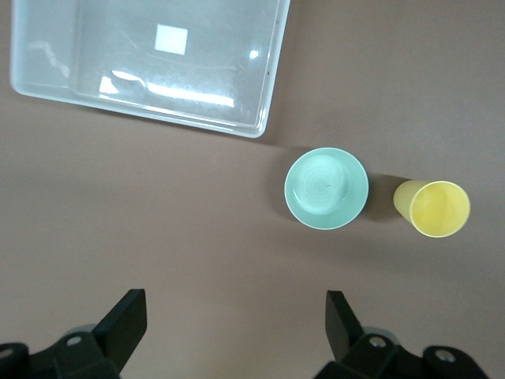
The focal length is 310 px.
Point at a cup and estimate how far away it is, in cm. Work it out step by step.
Position in the image: (327, 181)
Opposite edges: (285, 188), (368, 188)
Apparent span = 368 - 285 = 83 px
Physical span ≈ 12.0 cm
Depth = focal length × physical span / apparent span = 310 × 12.0 / 83 = 44.8 cm
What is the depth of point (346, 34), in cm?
43.9
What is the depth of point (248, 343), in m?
0.534
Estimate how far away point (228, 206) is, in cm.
49.2
